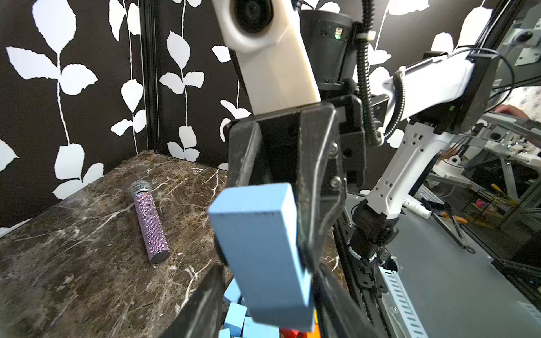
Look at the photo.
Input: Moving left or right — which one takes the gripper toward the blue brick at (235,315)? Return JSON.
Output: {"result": "left"}
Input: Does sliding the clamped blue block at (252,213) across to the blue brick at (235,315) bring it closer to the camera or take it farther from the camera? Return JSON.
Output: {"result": "farther"}
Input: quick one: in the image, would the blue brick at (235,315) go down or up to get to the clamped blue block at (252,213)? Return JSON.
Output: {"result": "up"}
